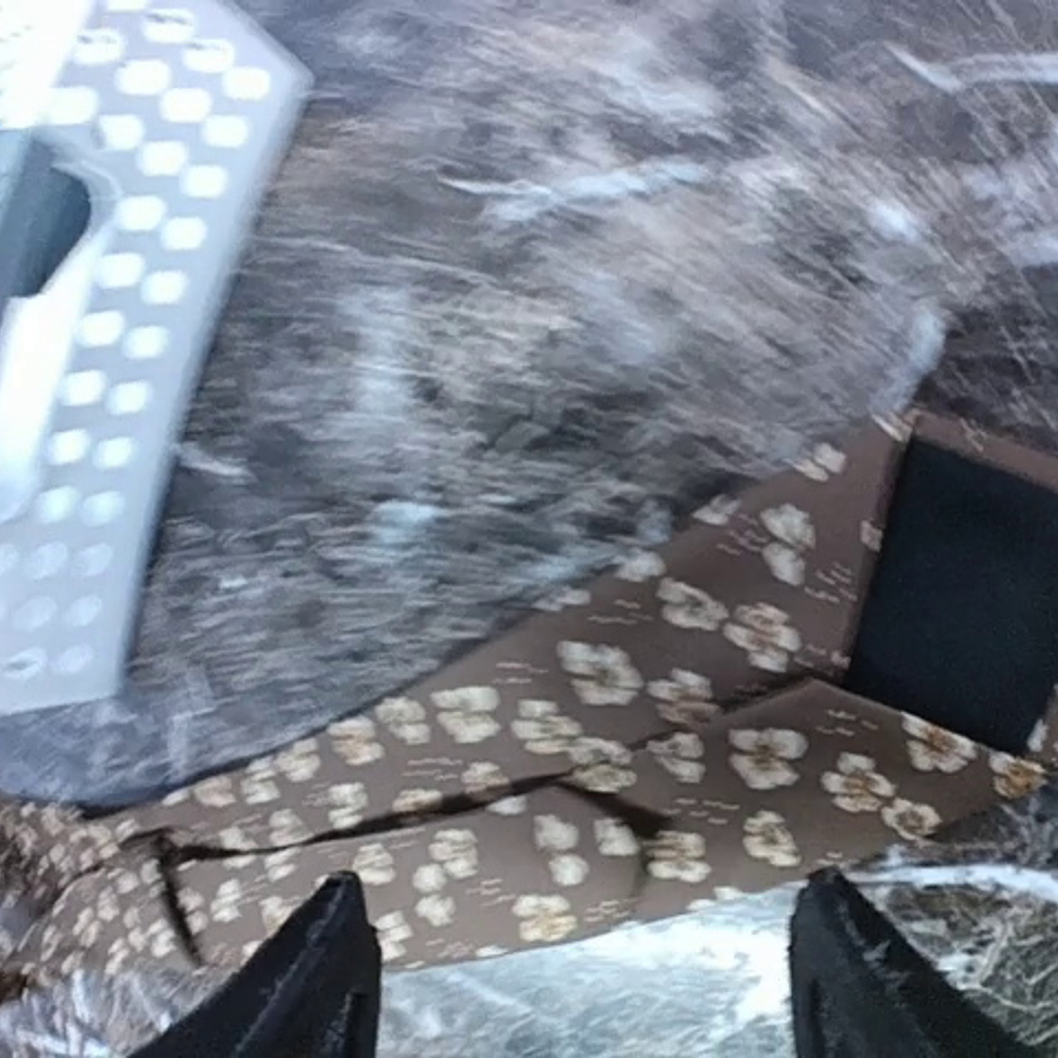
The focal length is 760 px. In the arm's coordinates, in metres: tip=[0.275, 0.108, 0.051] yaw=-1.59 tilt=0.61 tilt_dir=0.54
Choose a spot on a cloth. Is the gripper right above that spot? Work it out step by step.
Cloth: pixel (653, 750)
Where the gripper would land: (662, 824)
Offset right in the picture ≈ -0.002 m
Offset up in the picture ≈ 0.014 m
Picture right, in the arm's axes = (cos(yaw), sin(yaw)) = (cos(-1.59), sin(-1.59)) = (-0.019, -1.000)
Picture up, in the arm's axes = (-sin(yaw), cos(yaw)) = (1.000, -0.019)
Move = offset right · picture right + offset up · picture up = -0.002 · (-0.019, -1.000) + 0.014 · (1.000, -0.019) = (0.014, 0.002) m
Goal = tip + move = (0.275, 0.108) + (0.014, 0.002) = (0.289, 0.110) m
Length of the move = √(0.014² + 0.002²) = 0.014 m
Lined up (within 0.02 m)? 0.014 < 0.02, so yes
